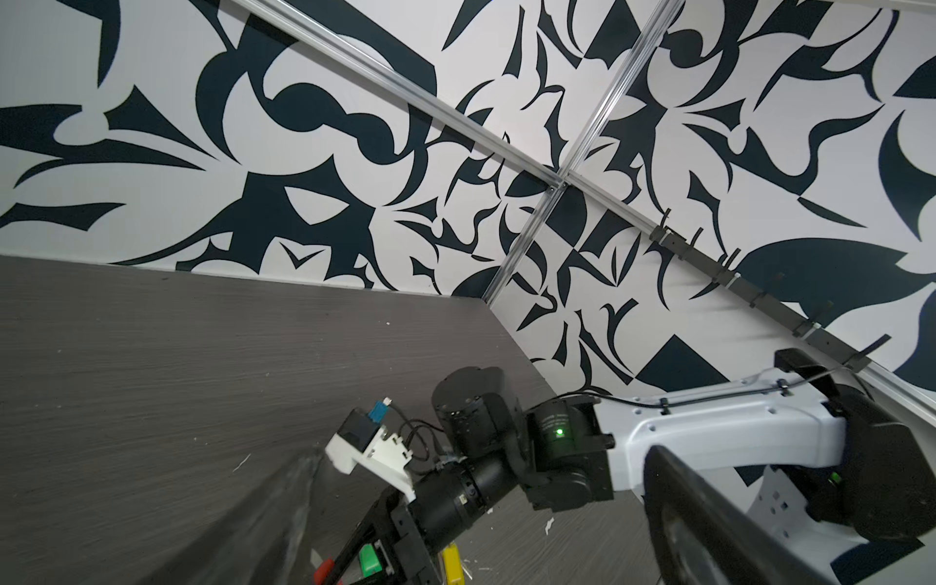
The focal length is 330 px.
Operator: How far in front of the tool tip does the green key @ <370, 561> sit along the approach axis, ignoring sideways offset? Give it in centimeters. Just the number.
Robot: 8.8
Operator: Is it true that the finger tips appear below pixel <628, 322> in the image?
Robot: yes
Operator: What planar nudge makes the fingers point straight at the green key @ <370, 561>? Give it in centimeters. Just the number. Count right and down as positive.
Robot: [-9.2, +23.6]
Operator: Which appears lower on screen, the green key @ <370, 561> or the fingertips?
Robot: the green key @ <370, 561>
